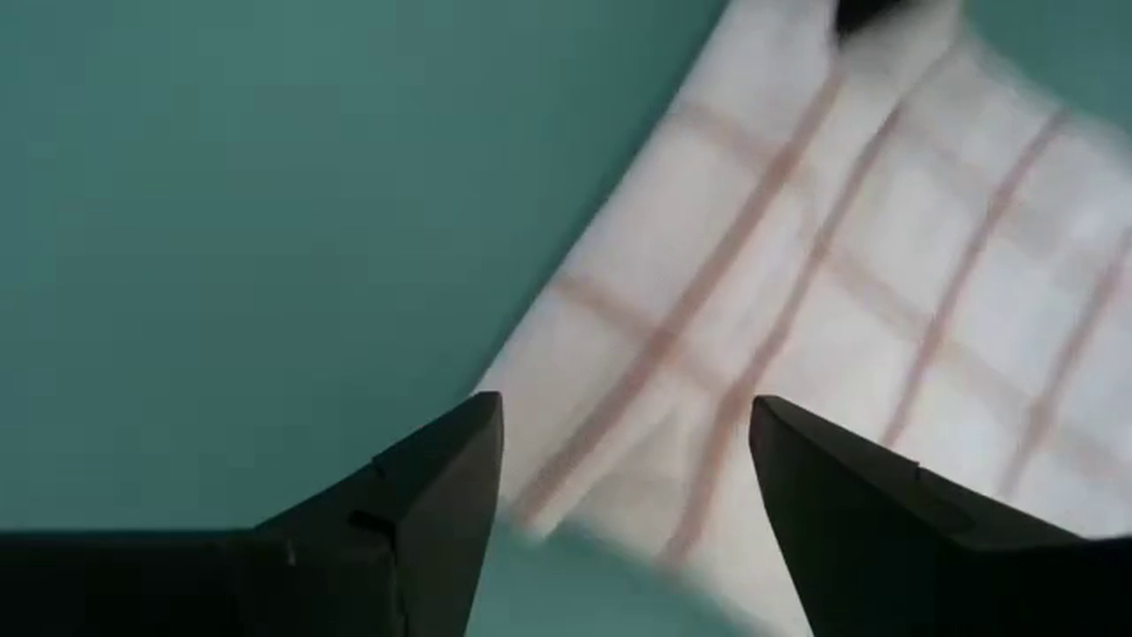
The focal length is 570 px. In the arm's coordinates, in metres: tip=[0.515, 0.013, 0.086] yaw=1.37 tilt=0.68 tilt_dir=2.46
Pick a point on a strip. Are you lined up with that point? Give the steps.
Strip: pixel (533, 501)
Where the gripper would land if lowered straight down: (513, 433)
Error right in the image ≈ 0.007 m
Error up in the image ≈ -0.021 m
Image right, in the arm's axes = (cos(yaw), sin(yaw)) = (cos(1.37), sin(1.37)) = (0.199, 0.980)
Image up, in the arm's axes = (-sin(yaw), cos(yaw)) = (-0.980, 0.199)
Move = error right × image right + error up × image up = 0.007 × (0.199, 0.980) + (-0.021) × (-0.980, 0.199) = (0.022, 0.003) m
Target = tip + move = (0.515, 0.013) + (0.022, 0.003) = (0.537, 0.016) m
Length of the move = √(0.022² + 0.003²) = 0.022 m
Lined up (within 0.02 m)? 0.022 ≥ 0.02, so no
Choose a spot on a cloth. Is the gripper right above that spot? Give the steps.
Cloth: pixel (851, 250)
Where the gripper would land if lowered straight down: (513, 433)
Error right in the image ≈ 0.131 m
Error up in the image ≈ 0.073 m
Image right, in the arm's axes = (cos(yaw), sin(yaw)) = (cos(1.37), sin(1.37)) = (0.199, 0.980)
Image up, in the arm's axes = (-sin(yaw), cos(yaw)) = (-0.980, 0.199)
Move = error right × image right + error up × image up = 0.131 × (0.199, 0.980) + 0.073 × (-0.980, 0.199) = (-0.045, 0.143) m
Target = tip + move = (0.515, 0.013) + (-0.045, 0.143) = (0.470, 0.156) m
Length of the move = √((-0.045)² + 0.143²) = 0.150 m
Lined up (within 0.02 m)? 0.150 ≥ 0.02, so no
